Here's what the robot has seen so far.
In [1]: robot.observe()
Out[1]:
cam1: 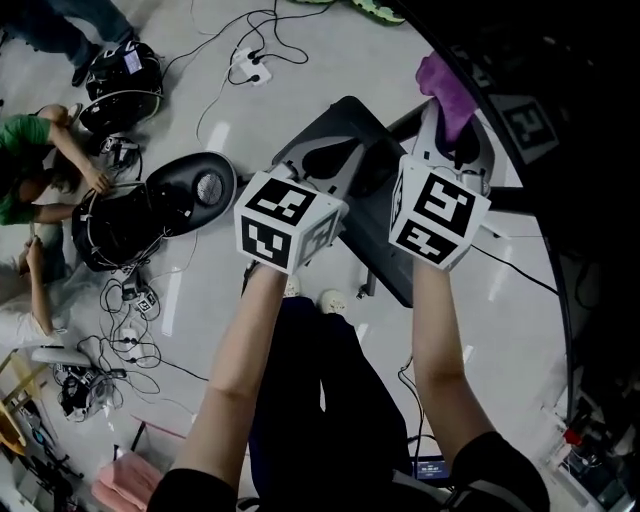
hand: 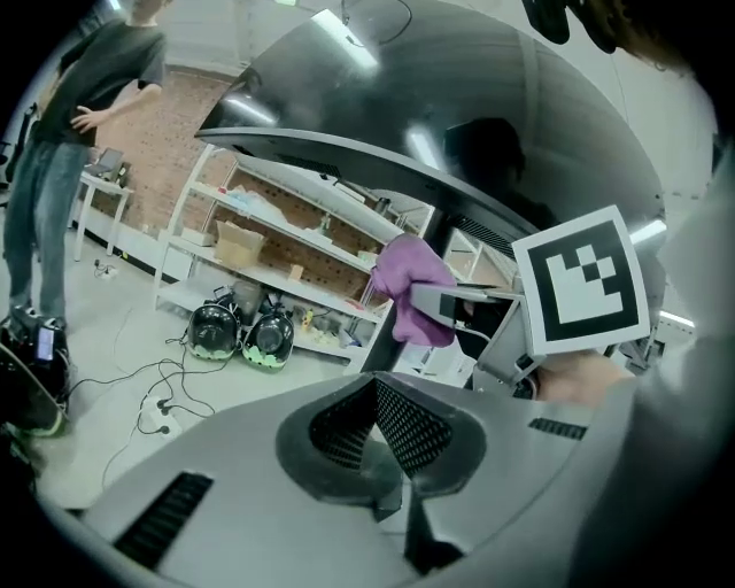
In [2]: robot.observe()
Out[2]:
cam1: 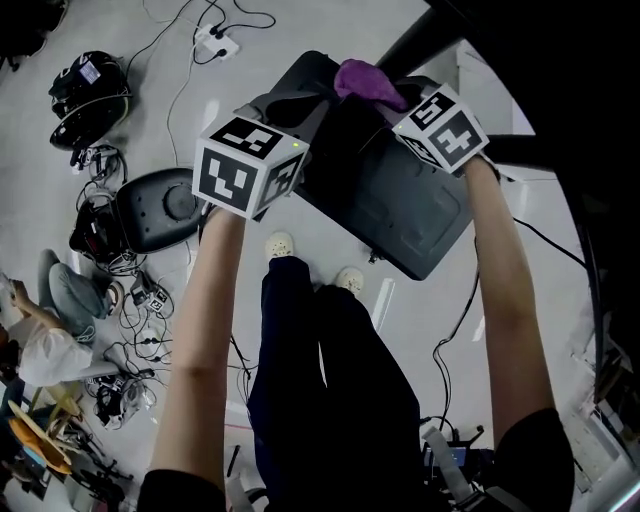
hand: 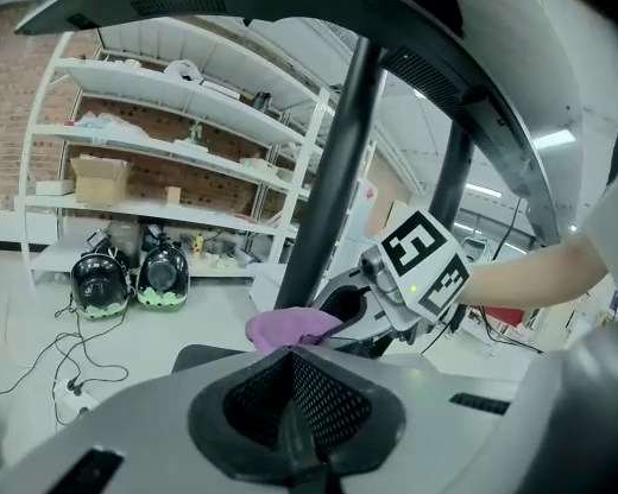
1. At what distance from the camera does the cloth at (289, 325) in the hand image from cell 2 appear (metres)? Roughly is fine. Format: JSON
{"result_m": 0.2}
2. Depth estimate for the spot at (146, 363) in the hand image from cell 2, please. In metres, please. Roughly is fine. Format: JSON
{"result_m": 0.5}
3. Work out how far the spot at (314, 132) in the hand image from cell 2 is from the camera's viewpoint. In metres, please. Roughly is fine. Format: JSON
{"result_m": 1.5}
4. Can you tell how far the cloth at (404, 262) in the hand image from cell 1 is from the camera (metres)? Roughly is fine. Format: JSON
{"result_m": 0.2}
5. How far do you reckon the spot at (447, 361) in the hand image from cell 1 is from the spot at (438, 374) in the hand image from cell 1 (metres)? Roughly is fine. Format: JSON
{"result_m": 0.3}
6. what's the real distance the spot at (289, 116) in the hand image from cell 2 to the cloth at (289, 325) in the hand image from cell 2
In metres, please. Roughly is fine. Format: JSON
{"result_m": 2.3}
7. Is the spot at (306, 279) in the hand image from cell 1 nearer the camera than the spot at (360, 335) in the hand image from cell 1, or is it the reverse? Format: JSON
{"result": "spot at (306, 279) in the hand image from cell 1"}
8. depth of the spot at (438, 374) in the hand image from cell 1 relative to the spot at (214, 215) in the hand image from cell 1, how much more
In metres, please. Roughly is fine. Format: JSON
{"result_m": 1.1}
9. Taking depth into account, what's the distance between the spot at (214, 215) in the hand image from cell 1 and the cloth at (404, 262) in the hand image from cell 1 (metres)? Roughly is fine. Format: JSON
{"result_m": 2.2}
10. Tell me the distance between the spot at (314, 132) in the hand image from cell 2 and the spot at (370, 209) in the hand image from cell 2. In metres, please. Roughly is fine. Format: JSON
{"result_m": 1.5}
